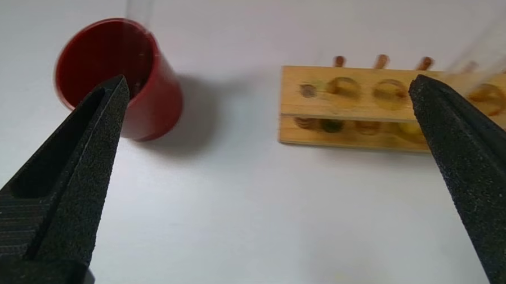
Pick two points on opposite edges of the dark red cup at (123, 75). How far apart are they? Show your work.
Real size ≈ 10.8 cm
Opposite edges: (66, 46), (181, 106)
Size in the image = √((181 − 66)² + (106 − 46)²) = 130 px
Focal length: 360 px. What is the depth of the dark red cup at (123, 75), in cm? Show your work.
Distance = focal length × real size / size in the image = 360 × 10.8 / 130 = 29.9 cm
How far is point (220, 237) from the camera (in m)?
0.302
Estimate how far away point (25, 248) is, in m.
0.065
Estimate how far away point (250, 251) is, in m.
0.295
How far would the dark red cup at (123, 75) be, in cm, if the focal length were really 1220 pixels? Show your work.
Distance = focal length × real size / size in the image = 1220 × 10.8 / 130 = 101.4 cm
